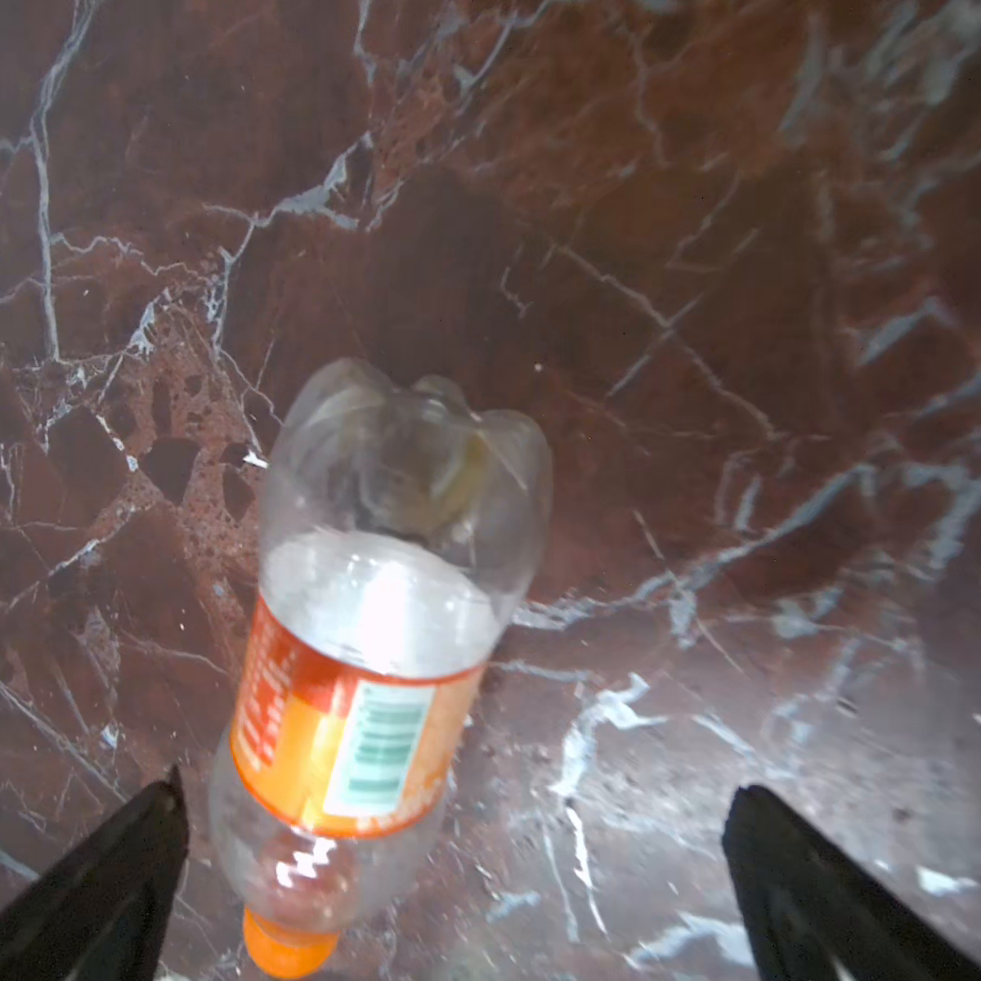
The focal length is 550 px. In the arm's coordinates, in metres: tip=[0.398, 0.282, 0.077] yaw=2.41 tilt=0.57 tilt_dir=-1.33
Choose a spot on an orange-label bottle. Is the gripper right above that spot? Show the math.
Orange-label bottle: at (346, 737)
Where the gripper would land: (551, 657)
Gap right in the image ≈ -0.025 m
Gap up in the image ≈ 0.003 m
Image right, in the arm's axes = (cos(yaw), sin(yaw)) = (cos(2.41), sin(2.41)) = (-0.744, 0.668)
Image up, in the arm's axes = (-sin(yaw), cos(yaw)) = (-0.668, -0.744)
Move = gap right × image right + gap up × image up = -0.025 × (-0.744, 0.668) + 0.003 × (-0.668, -0.744) = (0.017, -0.019) m
Target = tip + move = (0.398, 0.282) + (0.017, -0.019) = (0.415, 0.263) m
Length of the move = √(0.017² + (-0.019)²) = 0.025 m
Lined up (within 0.02 m)? 0.025 ≥ 0.02, so no
